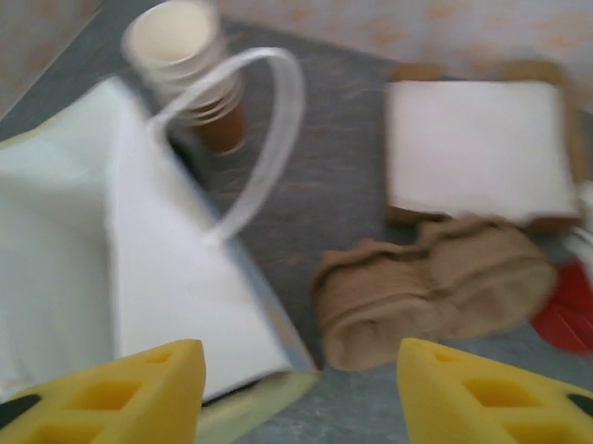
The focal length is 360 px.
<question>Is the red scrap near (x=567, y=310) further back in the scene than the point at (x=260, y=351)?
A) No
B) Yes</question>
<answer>B)</answer>
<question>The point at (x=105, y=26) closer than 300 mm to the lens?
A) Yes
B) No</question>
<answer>B)</answer>
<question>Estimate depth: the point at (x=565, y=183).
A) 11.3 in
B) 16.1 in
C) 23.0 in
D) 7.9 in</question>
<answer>B)</answer>
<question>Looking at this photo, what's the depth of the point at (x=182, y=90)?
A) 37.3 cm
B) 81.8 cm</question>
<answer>A)</answer>
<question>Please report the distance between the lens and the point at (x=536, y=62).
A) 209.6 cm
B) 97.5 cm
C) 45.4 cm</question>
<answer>C)</answer>
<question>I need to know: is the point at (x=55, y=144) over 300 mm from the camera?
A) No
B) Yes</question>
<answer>A)</answer>
